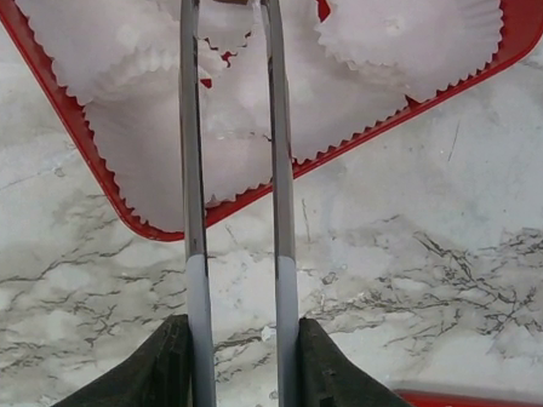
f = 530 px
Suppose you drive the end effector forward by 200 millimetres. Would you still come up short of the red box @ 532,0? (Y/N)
N

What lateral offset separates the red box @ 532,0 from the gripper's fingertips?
right 108 millimetres

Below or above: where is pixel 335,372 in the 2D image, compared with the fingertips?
below

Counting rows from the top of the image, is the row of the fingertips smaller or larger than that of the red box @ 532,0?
larger

